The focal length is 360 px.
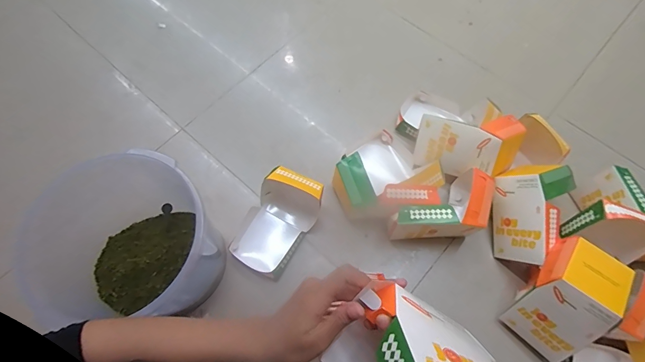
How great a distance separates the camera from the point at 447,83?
0.864 m

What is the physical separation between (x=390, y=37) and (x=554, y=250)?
0.619 metres

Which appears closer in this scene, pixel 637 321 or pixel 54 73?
pixel 637 321

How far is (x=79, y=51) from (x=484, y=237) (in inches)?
48.26

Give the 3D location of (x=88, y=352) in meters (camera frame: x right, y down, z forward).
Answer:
(-0.221, 0.162, 0.343)

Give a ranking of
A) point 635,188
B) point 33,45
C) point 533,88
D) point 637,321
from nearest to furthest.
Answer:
point 637,321 < point 635,188 < point 533,88 < point 33,45

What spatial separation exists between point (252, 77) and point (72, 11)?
25.06 inches

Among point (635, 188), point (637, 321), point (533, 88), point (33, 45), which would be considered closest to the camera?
point (637, 321)

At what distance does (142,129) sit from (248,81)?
0.858ft

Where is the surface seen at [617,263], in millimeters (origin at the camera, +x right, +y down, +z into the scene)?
(452, 126, 545)

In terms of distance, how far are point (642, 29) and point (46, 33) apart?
5.977ft

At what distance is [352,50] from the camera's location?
2.914 feet

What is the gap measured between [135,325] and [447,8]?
39.42 inches

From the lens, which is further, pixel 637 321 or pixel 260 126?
pixel 260 126

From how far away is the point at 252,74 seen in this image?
0.865 m

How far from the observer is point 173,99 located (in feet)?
2.772

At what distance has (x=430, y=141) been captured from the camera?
721 millimetres

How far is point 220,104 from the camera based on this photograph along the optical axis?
842 mm

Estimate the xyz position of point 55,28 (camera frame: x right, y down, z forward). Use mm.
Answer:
(-775, -444, 1064)

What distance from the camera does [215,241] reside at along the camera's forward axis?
2.252 feet

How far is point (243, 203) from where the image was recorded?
716mm

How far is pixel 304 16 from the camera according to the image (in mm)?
925
